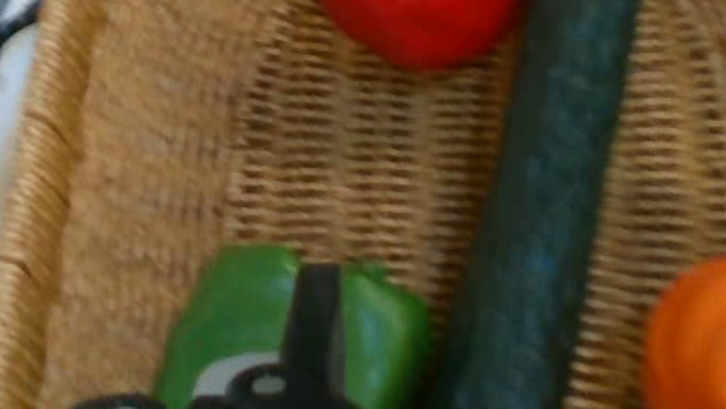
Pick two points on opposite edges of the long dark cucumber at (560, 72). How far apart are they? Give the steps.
Real span ≈ 3.1 cm
Opposite edges: (519, 64), (622, 85)
Span in the image = √((622 - 519)² + (85 - 64)²) = 105 px
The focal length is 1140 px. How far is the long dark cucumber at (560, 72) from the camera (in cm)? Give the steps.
Depth = focal length · real span / span in the image = 1140 · 3.1 / 105 = 33.7 cm
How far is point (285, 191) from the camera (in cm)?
38.6
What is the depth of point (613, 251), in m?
0.372
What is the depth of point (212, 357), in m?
0.297
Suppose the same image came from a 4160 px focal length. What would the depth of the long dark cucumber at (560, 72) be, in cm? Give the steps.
Depth = focal length · real span / span in the image = 4160 · 3.1 / 105 = 122.8 cm
